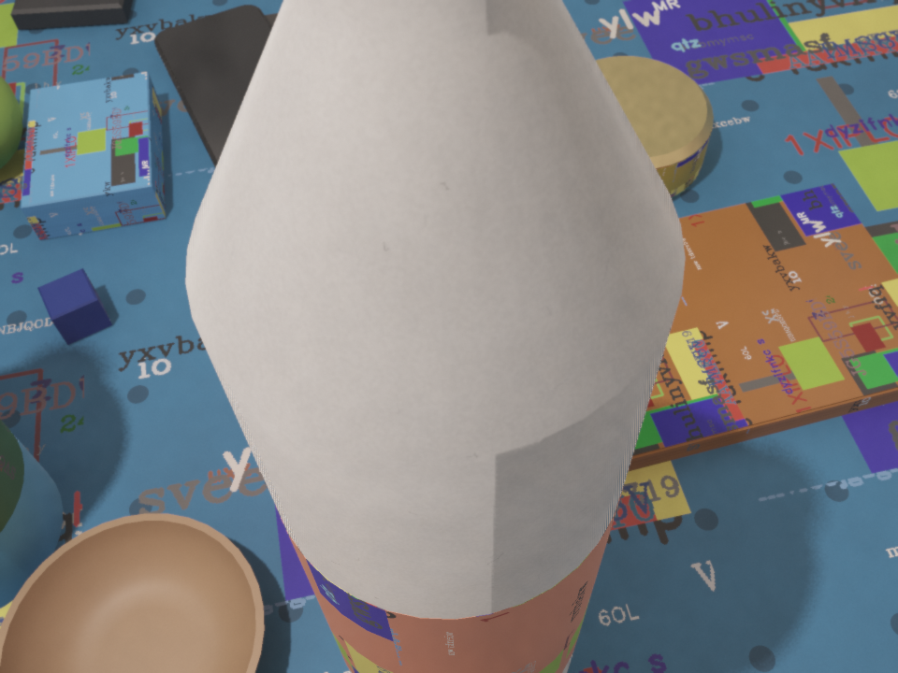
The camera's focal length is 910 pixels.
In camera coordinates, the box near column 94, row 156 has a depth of 47.1 cm.
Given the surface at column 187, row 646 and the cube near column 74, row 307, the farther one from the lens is the cube near column 74, row 307.
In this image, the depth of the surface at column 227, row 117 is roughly 51.1 cm.
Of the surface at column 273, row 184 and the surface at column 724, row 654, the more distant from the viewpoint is the surface at column 724, row 654.
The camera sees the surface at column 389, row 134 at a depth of 11.5 cm.
